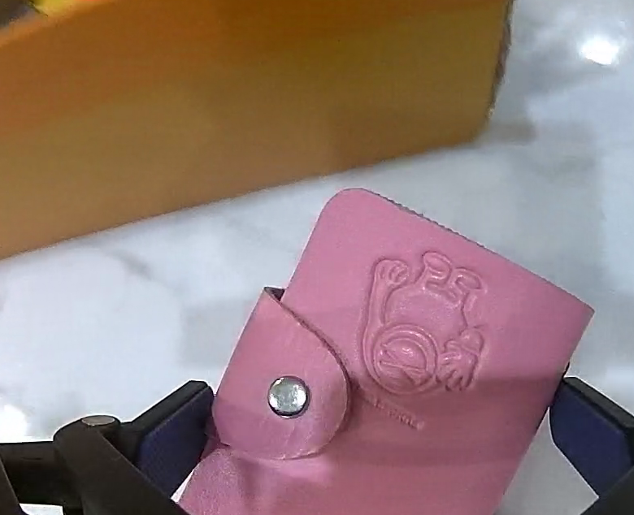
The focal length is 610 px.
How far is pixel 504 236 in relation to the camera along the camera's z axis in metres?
0.171

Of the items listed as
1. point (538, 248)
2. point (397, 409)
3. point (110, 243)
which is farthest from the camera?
point (110, 243)

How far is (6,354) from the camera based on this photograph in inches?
7.48

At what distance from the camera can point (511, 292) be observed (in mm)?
110

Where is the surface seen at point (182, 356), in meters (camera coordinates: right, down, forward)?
(-0.041, 0.030, 0.178)

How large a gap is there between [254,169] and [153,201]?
0.115 ft

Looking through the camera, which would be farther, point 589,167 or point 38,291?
point 38,291

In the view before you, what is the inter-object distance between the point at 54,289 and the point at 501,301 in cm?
14.9

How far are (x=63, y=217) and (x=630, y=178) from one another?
7.06 inches

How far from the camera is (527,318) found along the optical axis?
0.110m

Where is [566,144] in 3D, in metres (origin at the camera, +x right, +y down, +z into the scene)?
(0.076, -0.035, 0.172)

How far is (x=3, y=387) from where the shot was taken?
0.615 ft

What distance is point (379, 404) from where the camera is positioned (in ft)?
0.364

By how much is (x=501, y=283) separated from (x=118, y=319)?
0.124 meters

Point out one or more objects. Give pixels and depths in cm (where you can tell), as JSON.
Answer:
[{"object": "pink card wallet", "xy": [387, 352], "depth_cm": 11.1}, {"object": "marble table", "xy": [590, 109], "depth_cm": 17.3}, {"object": "orange box", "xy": [143, 93]}]

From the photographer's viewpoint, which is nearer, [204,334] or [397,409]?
[397,409]

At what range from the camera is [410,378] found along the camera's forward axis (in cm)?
11.0

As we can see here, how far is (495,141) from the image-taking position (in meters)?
0.178
